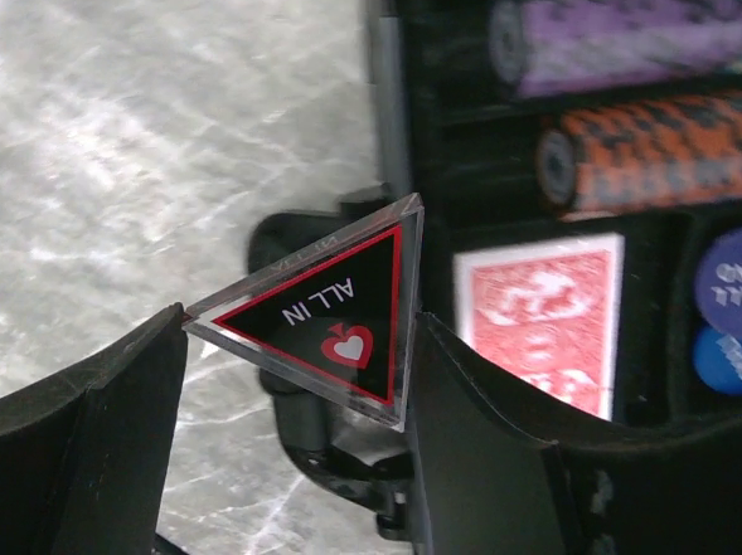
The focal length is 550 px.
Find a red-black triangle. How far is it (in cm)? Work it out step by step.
Position in the image: (321, 321)
Endpoints: (240, 306), (398, 314)
Apparent size = √((398 − 240)² + (314 − 306)²) = 158 px
True size ≈ 4.0 cm
Distance from the camera = focal length × true size ÷ apparent size = 550 × 4.0 ÷ 158 = 13.9 cm
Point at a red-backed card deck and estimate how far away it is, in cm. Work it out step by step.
Position in the image: (537, 302)
Endpoints: (457, 318), (616, 326)
Apparent size = √((616 − 457)² + (326 − 318)²) = 159 px
True size ≈ 6.7 cm
Distance from the camera = focal length × true size ÷ apparent size = 550 × 6.7 ÷ 159 = 23.2 cm
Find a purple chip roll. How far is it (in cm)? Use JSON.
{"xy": [600, 27], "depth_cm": 16.4}
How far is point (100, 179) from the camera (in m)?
0.226
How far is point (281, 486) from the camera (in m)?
0.283
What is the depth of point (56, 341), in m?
0.252
